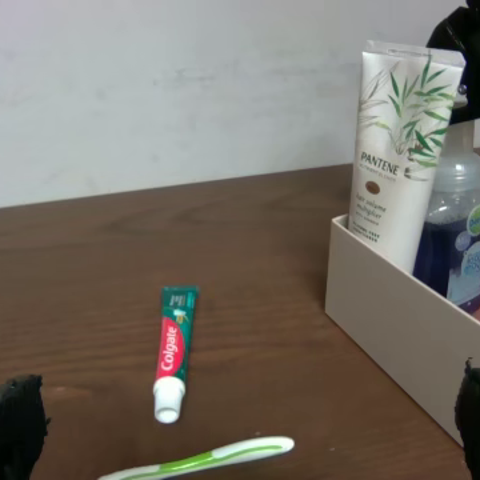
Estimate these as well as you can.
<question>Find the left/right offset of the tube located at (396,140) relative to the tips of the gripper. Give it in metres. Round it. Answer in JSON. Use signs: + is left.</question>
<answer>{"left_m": -0.10}</answer>
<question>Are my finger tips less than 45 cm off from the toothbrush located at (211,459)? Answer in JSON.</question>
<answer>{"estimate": true}</answer>
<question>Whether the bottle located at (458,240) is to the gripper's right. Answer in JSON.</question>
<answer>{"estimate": true}</answer>
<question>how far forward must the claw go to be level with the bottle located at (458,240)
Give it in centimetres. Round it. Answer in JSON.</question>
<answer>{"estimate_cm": 20}</answer>
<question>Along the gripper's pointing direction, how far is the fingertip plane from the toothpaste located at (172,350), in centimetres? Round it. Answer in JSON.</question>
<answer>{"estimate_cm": 18}</answer>
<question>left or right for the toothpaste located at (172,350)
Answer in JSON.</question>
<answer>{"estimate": "left"}</answer>
